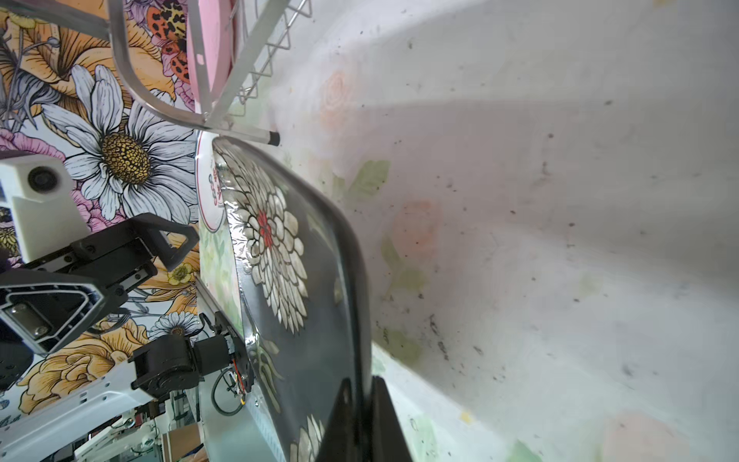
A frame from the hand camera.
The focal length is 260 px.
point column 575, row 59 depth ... 12.4 centimeters
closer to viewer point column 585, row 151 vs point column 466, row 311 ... point column 585, row 151
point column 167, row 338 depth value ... 45.0 centimeters
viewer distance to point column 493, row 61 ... 14.9 centimeters
